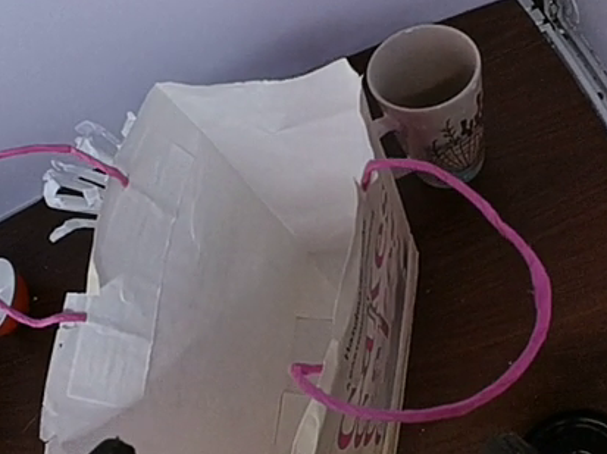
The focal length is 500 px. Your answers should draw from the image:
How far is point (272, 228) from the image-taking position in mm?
398

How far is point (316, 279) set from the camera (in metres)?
0.472

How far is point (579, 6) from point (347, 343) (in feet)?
1.732

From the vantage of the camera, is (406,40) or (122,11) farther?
(122,11)

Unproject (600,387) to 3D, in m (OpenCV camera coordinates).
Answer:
(0.240, 0.133, 0.343)

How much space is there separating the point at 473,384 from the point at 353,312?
0.253 metres

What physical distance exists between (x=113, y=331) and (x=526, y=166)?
39.0 cm

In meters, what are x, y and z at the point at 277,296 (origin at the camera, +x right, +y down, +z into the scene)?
(-0.022, 0.057, 0.412)

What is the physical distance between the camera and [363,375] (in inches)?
8.83

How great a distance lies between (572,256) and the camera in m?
0.396

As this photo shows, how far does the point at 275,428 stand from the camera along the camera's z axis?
0.413 m

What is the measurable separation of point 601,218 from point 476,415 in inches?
8.14

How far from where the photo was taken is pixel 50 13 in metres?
0.478

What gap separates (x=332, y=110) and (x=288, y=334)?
245mm

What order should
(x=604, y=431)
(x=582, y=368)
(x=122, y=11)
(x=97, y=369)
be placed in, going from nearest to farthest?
(x=97, y=369), (x=604, y=431), (x=582, y=368), (x=122, y=11)

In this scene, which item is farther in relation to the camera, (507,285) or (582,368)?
(507,285)

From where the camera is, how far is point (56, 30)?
499 mm

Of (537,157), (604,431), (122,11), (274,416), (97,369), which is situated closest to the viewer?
(97,369)

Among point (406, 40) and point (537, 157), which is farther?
point (537, 157)

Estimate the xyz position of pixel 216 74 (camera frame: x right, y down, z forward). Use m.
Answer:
(-0.110, -0.193, 0.605)

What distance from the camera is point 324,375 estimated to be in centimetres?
16.7

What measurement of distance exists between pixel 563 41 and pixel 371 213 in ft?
1.489

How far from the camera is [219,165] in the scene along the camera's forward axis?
1.051 ft
